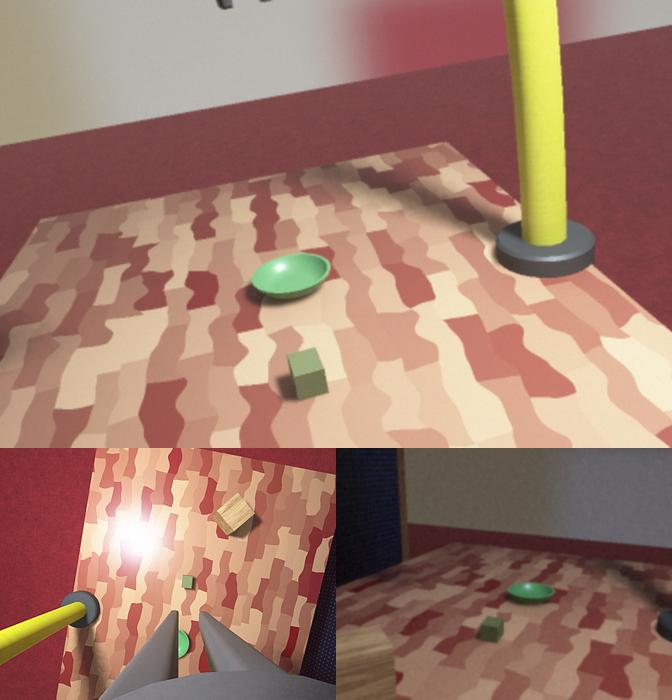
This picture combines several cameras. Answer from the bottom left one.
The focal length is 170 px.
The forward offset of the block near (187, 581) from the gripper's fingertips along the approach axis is 25.3 cm.
